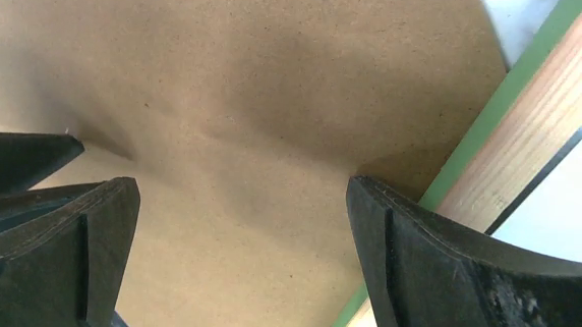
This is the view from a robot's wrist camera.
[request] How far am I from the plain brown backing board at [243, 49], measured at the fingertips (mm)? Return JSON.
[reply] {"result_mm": 51}
